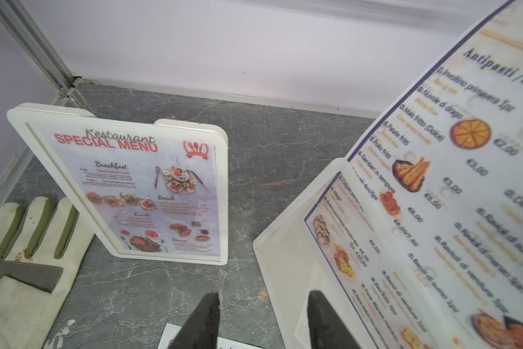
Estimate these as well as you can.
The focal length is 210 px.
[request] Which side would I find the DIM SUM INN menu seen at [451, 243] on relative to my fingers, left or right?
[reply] right
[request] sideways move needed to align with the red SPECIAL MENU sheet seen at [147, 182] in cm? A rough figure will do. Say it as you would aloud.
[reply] left by eleven centimetres
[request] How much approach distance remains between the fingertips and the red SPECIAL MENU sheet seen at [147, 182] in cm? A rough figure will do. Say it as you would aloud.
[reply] twelve centimetres
